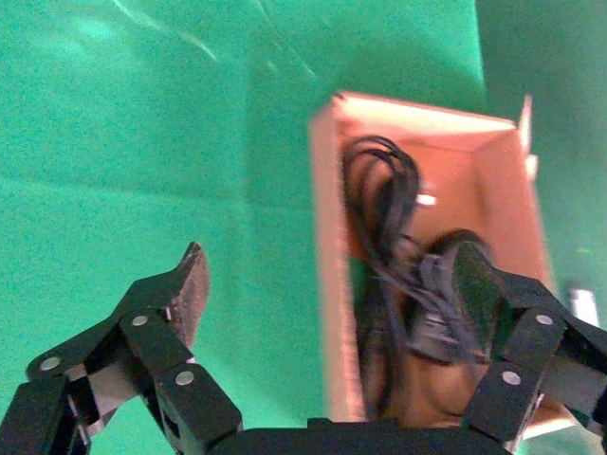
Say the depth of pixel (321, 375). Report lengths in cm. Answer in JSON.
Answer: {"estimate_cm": 29.3}
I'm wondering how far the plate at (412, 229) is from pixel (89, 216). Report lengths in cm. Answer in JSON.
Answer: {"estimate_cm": null}
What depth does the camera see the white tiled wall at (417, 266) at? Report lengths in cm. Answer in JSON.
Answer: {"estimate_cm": null}
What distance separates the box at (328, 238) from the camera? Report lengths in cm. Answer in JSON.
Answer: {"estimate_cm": 29.4}
